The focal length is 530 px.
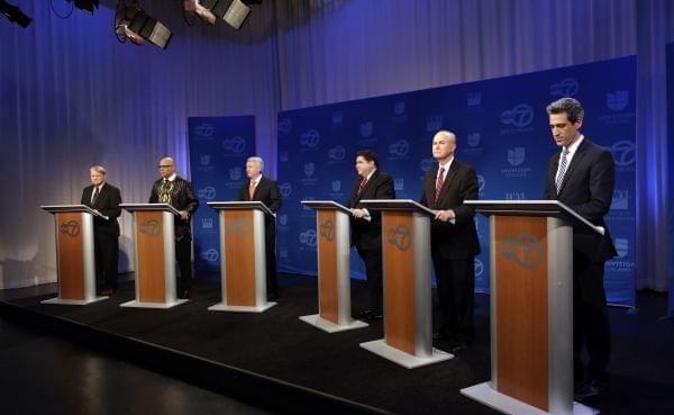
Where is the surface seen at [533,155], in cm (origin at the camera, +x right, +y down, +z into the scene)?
(196, -52, 534)

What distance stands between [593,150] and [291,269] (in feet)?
18.5

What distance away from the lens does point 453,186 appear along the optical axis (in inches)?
140

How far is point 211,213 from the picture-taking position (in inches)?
316

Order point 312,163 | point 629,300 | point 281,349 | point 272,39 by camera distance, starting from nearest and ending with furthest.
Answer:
1. point 281,349
2. point 629,300
3. point 312,163
4. point 272,39

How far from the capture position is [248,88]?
371 inches

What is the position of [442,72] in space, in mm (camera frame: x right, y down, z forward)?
(1342, -1722, 6828)

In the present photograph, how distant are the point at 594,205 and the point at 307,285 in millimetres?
4474

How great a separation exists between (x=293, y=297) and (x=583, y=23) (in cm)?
421

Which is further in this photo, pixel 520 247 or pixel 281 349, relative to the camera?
pixel 281 349

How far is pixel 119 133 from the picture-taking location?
8.38 m

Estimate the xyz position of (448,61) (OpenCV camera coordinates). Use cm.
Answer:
(141, -185, 676)

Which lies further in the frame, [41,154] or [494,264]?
[41,154]

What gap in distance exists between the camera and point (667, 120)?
447 centimetres

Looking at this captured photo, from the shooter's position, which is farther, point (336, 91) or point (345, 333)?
point (336, 91)

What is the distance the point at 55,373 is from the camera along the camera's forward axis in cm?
392

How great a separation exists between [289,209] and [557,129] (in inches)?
213

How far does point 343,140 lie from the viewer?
708 centimetres

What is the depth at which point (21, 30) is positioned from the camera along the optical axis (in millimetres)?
7371

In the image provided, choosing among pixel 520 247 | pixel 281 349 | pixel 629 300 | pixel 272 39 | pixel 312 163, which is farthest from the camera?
pixel 272 39

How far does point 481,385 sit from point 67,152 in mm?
7080

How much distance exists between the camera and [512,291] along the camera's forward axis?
258cm

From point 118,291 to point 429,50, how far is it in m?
4.92
